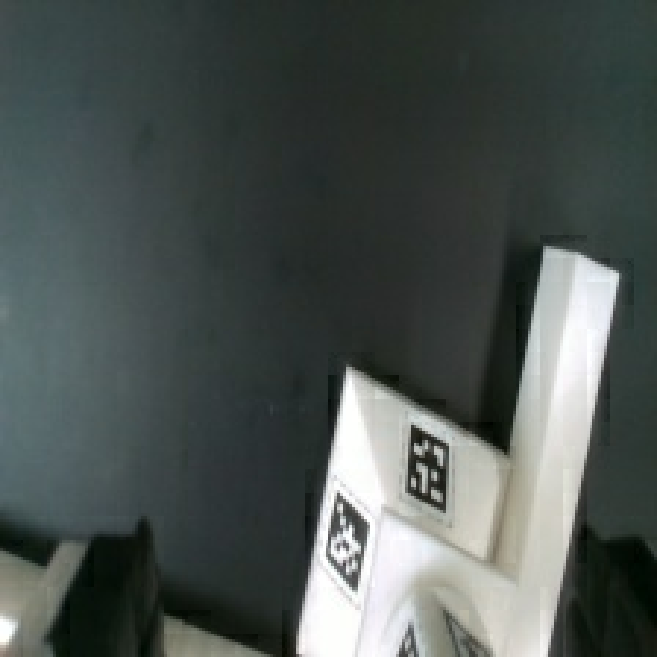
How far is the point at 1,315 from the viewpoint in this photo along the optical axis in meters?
0.224

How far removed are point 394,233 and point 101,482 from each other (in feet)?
0.532

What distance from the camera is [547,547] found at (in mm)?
211

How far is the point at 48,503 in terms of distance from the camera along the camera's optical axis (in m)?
0.233

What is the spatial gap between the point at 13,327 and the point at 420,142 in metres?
0.204

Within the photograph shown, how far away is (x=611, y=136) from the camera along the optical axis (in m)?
0.228

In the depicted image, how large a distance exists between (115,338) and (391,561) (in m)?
0.146

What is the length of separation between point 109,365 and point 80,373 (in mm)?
14

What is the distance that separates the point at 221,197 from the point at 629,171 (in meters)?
0.201

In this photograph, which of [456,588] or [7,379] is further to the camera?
[7,379]

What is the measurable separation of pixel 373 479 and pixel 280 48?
123 mm

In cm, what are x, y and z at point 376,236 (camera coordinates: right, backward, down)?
(2.2, -22.8, -2.4)

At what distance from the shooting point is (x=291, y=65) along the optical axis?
220 millimetres

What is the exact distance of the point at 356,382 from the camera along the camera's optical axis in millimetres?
226

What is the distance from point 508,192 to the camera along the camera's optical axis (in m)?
0.229

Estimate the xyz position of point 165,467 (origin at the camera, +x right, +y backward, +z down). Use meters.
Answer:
(-0.084, -0.233, 0.041)

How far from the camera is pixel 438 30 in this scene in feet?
0.725

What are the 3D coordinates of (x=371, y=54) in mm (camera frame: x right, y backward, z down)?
(18, -221, -72)

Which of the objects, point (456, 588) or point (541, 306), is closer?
point (456, 588)

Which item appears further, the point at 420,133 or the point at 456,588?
the point at 420,133

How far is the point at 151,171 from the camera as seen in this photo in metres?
0.221
